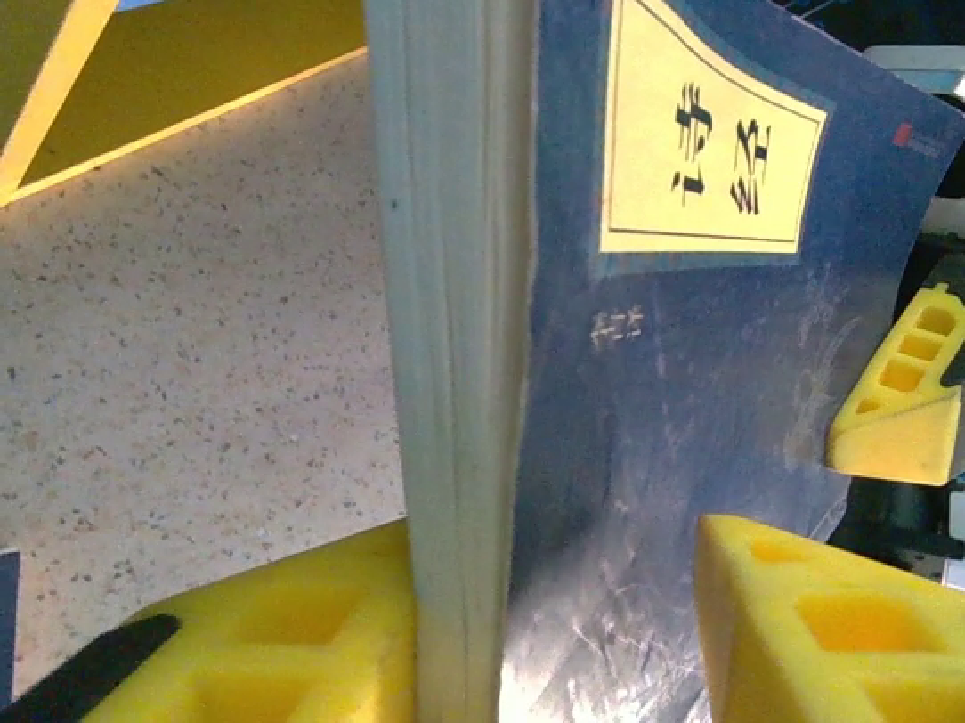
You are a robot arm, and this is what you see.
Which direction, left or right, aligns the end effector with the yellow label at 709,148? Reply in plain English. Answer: To center on the yellow label at 709,148, the arm must translate right.
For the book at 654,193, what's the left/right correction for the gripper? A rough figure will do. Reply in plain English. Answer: Centering the tool tip on the book at 654,193 calls for a sideways translation of 1 centimeter right.
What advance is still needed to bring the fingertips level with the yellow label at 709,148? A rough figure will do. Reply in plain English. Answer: The yellow label at 709,148 lies ahead of the gripper tips, along the gripper axis, by 3 centimeters.
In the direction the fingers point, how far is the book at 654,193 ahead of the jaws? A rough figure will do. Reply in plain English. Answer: Depth-wise, along the approach, the book at 654,193 lies in front of the fingers by 2 centimeters.
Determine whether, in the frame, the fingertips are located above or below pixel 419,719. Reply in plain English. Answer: The fingertips appear above pixel 419,719 in the frame.
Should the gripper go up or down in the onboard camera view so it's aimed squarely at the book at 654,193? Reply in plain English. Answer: From the wrist cam's viewpoint, getting the tool on the book at 654,193 means going up.
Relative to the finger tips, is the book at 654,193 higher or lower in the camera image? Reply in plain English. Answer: The book at 654,193 is higher in the camera image.
